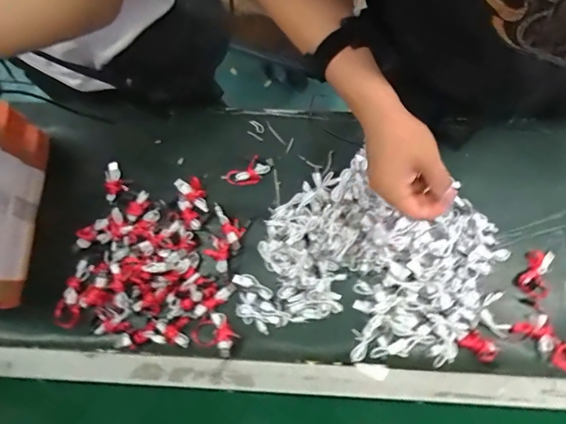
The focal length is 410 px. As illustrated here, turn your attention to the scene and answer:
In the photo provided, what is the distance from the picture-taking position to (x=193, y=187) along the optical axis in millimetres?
679

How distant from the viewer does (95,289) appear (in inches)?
26.04

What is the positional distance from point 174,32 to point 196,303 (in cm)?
40.3

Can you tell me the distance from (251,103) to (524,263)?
1160 millimetres

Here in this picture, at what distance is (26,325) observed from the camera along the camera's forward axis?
68.8 cm

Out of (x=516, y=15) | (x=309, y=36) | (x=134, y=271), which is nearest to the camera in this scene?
(x=516, y=15)

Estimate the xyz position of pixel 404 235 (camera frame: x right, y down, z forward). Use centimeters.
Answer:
(16.9, 3.2, 55.6)

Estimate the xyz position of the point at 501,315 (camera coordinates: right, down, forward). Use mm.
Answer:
(337, 159, 607)

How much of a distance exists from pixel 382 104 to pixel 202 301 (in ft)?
1.292

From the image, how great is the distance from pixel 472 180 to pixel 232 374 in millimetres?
483

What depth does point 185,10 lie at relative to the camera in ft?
1.980

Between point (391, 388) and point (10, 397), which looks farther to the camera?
point (10, 397)

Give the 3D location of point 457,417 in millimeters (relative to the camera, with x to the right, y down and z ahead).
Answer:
(303, 357, 693)

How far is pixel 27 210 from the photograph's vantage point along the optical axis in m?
0.685

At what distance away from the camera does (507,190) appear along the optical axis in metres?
0.640

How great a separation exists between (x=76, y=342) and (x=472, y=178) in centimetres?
66.6

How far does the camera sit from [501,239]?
61.5cm

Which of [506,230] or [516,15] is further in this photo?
[506,230]

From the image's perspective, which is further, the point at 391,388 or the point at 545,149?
the point at 545,149

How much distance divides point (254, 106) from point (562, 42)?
1310mm

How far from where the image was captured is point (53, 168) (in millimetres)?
743

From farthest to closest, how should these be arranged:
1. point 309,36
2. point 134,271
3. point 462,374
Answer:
point 134,271, point 462,374, point 309,36

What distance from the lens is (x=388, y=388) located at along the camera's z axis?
1.916ft
